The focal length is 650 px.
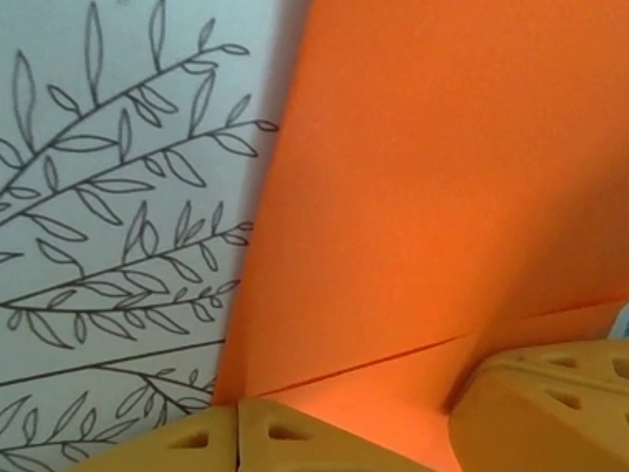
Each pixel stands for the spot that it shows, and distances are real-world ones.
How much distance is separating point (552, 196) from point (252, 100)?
0.197 ft

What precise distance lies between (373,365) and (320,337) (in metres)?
0.015

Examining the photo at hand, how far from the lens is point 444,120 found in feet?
0.291

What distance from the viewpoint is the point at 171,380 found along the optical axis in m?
0.084

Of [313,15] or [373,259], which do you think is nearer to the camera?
[313,15]

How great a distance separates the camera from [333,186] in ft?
0.273

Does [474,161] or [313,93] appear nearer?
[313,93]

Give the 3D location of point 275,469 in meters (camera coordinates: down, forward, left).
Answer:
(0.025, 0.073, 0.004)

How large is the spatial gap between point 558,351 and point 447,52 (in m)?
0.071

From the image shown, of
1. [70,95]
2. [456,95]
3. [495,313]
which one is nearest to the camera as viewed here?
[70,95]

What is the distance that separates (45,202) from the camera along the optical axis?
6.3 centimetres

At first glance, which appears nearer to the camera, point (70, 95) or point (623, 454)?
point (70, 95)

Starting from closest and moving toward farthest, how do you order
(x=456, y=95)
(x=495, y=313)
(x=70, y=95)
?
(x=70, y=95) → (x=456, y=95) → (x=495, y=313)

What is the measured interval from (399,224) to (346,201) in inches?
0.44

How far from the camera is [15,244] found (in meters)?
0.063

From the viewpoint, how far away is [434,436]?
127mm

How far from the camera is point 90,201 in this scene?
0.066 m

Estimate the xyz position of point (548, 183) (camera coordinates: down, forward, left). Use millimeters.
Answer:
(-9, 109, -37)

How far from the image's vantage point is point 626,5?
0.324 feet

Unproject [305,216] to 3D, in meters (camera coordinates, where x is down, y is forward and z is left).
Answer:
(-0.003, 0.083, 0.001)

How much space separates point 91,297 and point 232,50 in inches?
1.24

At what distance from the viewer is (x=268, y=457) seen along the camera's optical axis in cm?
7.5

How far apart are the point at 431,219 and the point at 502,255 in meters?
0.021
